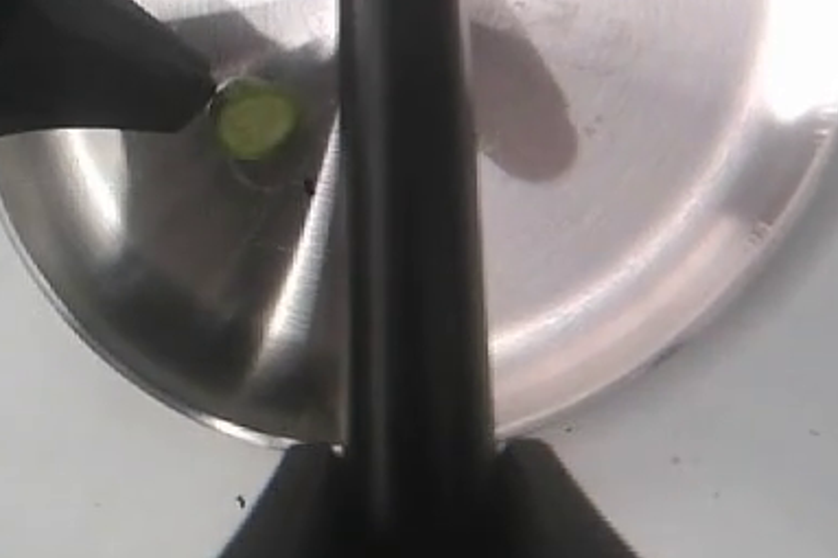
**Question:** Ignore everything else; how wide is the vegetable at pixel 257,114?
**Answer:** 2.4 cm

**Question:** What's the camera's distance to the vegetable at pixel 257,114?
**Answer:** 30.6 cm

